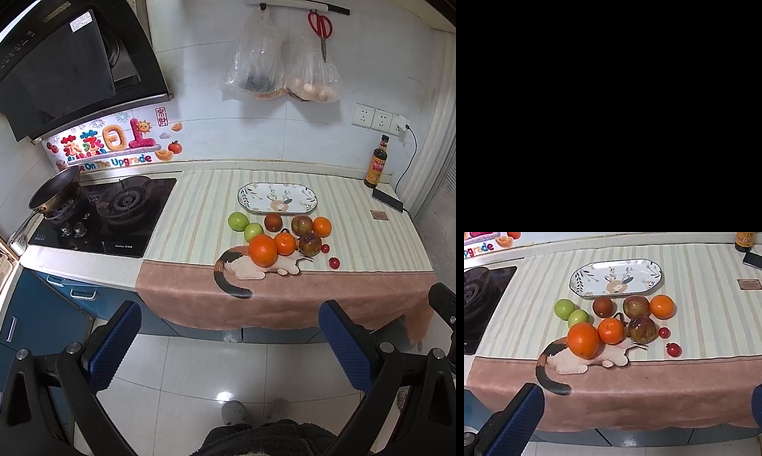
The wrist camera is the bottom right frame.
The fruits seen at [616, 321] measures 66 mm across.
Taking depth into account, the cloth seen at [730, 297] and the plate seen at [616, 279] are 343 mm apart.
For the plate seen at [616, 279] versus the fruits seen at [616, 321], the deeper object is the plate.
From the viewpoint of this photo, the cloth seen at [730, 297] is 687 mm away.
